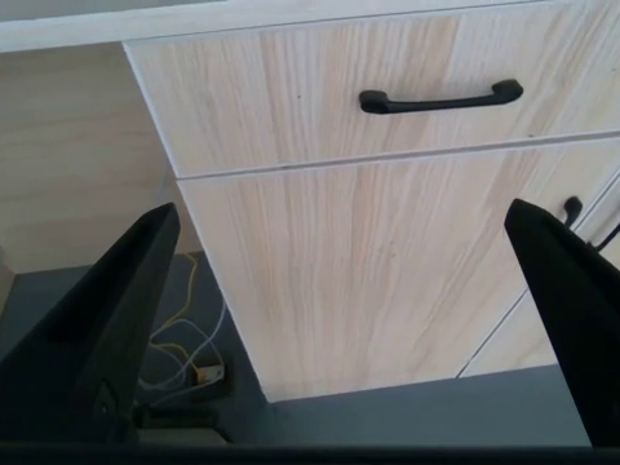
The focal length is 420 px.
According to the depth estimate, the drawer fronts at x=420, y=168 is 17 inches from the camera.
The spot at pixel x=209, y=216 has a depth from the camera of 18 inches.
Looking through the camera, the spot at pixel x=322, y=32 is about 11 inches away.
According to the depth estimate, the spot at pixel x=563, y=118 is 16 inches from the camera.
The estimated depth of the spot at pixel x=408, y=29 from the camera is 12 inches.
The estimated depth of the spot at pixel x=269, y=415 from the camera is 40 inches.
